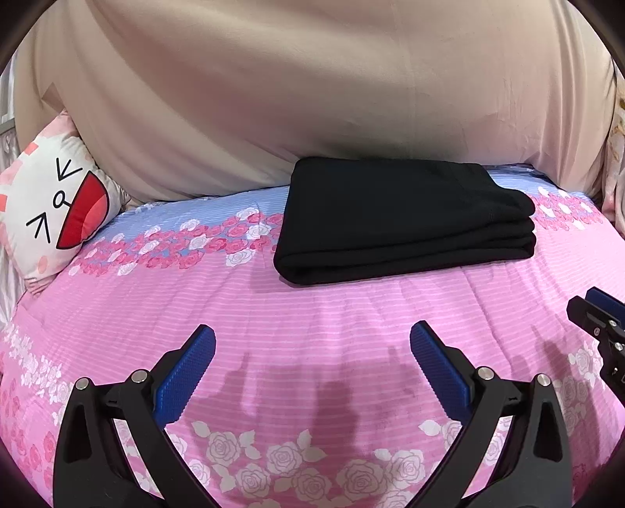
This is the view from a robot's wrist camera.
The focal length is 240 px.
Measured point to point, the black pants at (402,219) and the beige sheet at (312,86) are 22 centimetres apart.
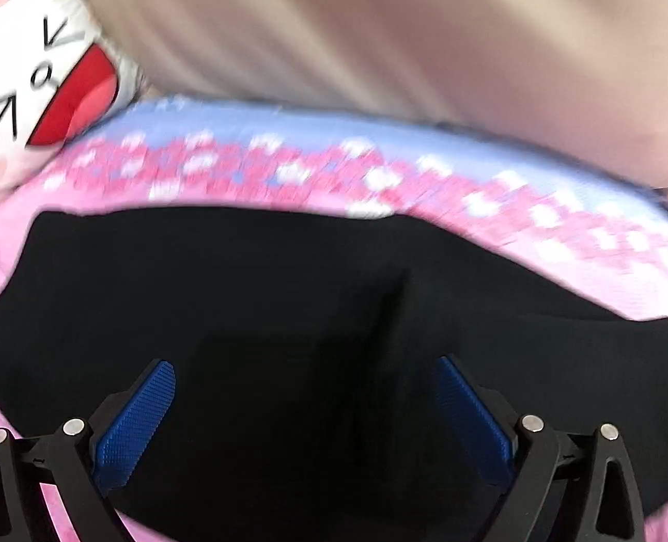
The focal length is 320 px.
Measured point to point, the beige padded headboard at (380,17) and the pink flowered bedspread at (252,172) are 22 centimetres apart.
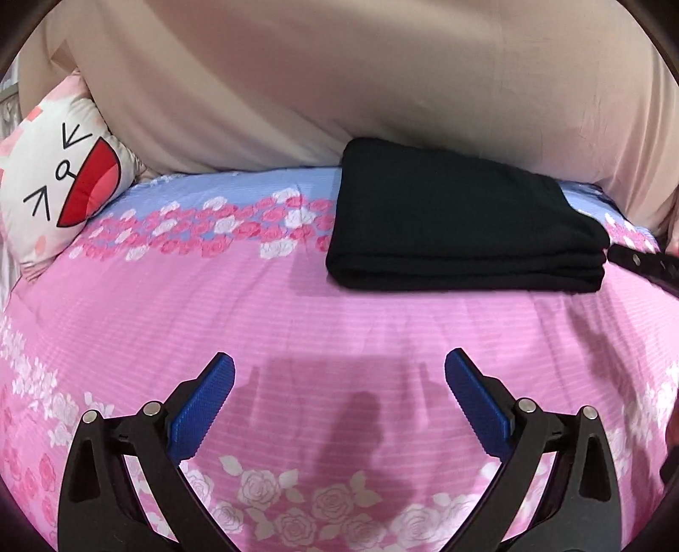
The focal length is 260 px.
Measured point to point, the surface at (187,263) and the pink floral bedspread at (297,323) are 16 centimetres apart.
